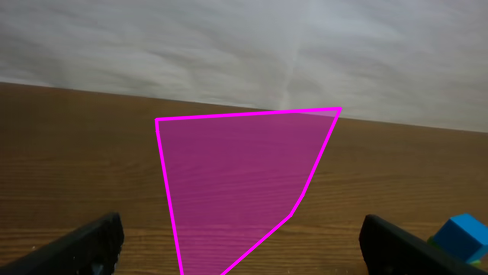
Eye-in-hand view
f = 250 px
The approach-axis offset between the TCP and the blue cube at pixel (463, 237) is 3 inches.
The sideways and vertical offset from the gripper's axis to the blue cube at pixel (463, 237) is 7 inches right and 4 inches down.
